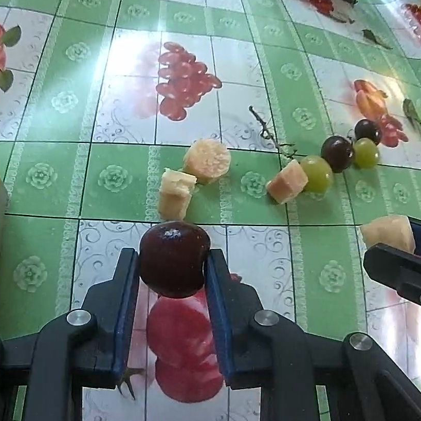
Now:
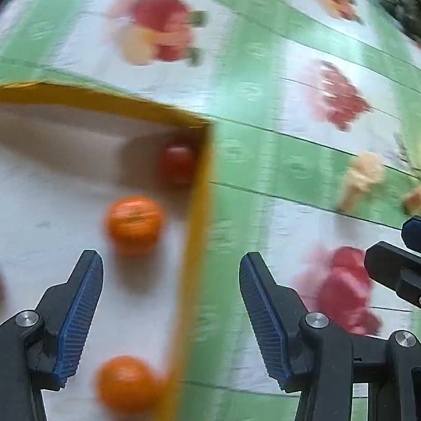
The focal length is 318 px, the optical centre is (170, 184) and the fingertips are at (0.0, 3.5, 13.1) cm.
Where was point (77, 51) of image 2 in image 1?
out of view
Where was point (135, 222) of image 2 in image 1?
out of view
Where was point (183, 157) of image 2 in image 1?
out of view
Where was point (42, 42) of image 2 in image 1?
out of view
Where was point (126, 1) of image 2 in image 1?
out of view
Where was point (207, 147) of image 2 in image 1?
out of view
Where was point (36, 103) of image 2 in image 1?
out of view
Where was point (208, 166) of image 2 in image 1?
out of view
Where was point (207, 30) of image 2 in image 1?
[22, 46]
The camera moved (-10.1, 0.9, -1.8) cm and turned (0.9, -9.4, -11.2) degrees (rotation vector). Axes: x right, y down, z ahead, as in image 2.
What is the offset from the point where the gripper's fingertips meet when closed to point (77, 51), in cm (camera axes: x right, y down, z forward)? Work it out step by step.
In image 1: out of view, so can't triangulate
Depth by eye ~ 24.8 cm
Right of the camera ~ -7.9 cm
Down from the camera ~ -11.5 cm
Offset = (right, down, depth) - fingertips = (-7.9, -11.5, 24.8) - (0.0, 3.5, 13.1) = (-7.9, -15.0, 11.7) cm
Between the fingers? no
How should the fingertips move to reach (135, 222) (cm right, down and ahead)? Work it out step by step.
In image 1: out of view, so can't triangulate
Depth by eye ~ 17.6 cm
Right of the camera = (x - centre x) * depth / focal length = (135 - 170) * 17.6 / 318 = -1.9 cm
Down from the camera = (y - centre y) * depth / focal length = (222 - 184) * 17.6 / 318 = 2.1 cm
Offset = (right, down, depth) - fingertips = (-1.9, 2.1, 17.6) - (0.0, 3.5, 13.1) = (-1.9, -1.4, 4.5) cm
Between the fingers? no
